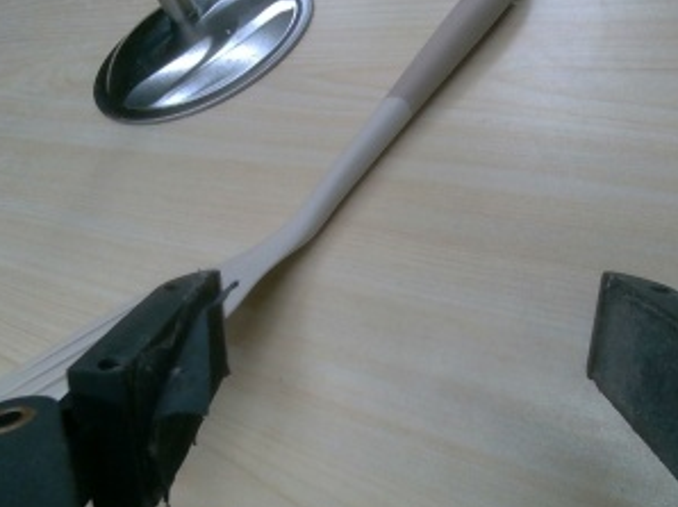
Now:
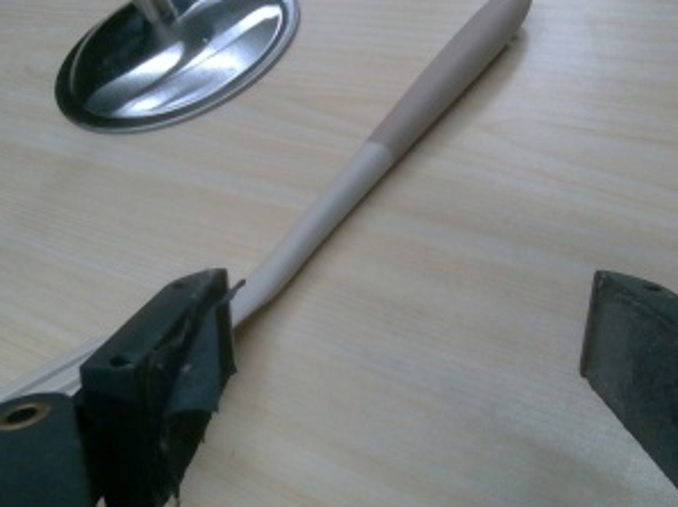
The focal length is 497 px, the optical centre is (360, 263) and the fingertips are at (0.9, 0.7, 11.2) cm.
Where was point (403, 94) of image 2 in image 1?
[416, 54]
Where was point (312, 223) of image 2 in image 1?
[338, 175]
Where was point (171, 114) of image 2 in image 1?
[201, 101]
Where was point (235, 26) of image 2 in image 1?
[255, 18]
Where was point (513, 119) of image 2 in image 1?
[522, 67]
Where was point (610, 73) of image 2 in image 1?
[615, 17]
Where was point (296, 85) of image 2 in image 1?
[315, 63]
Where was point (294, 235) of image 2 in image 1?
[321, 187]
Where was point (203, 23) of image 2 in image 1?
[227, 17]
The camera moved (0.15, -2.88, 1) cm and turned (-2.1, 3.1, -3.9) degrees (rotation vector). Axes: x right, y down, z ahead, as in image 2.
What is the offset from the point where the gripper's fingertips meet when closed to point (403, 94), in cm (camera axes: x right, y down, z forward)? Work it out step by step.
In image 1: (416, 54)
Lens distortion: small
With the camera's turn undone = (416, 54) rotated by (2.1, -3.1, 3.9) degrees = (404, 37)
Disparity in y = 37 - 94 = -57 px
Pixels from centre = 37 - 263 = -226 px
Depth = (focal length * move down - pixels from centre * move ahead) / disparity = (497 * (-2.88) - (-226) * 1) / (-57) = (-1431.36 - (-226)) / (-57) = -1205.36 / (-57) = 21.1 cm
Right of the camera = (x - centre x) * depth / focal length = (403 - 360) * 21.1 / 497 = 1.8 cm
Down from the camera = (y - centre y) * depth / focal length = (94 - 263) * 21.1 / 497 = -7.2 cm
From the fingertips = (right, down, depth) - fingertips = (1.8, -7.2, 21.1) - (0.9, 0.7, 11.2) = (0.9, -7.9, 9.9) cm
Between the fingers? no
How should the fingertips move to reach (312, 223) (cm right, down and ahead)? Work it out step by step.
In image 1: (338, 175)
Lens distortion: small
With the camera's turn undone = (338, 175) rotated by (2.1, -3.1, 3.9) degrees = (317, 154)
Disparity in y = 154 - 223 = -69 px
Pixels from centre = 154 - 263 = -109 px
Depth = (focal length * move down - pixels from centre * move ahead) / disparity = (497 * (-2.88) - (-109) * 1) / (-69) = (-1431.36 - (-109)) / (-69) = -1322.36 / (-69) = 19.2 cm
Right of the camera = (x - centre x) * depth / focal length = (312 - 360) * 19.2 / 497 = -1.9 cm
Down from the camera = (y - centre y) * depth / focal length = (223 - 263) * 19.2 / 497 = -1.5 cm
From the fingertips = (right, down, depth) - fingertips = (-1.9, -1.5, 19.2) - (0.9, 0.7, 11.2) = (-2.8, -2.2, 8.0) cm
Between the fingers? no
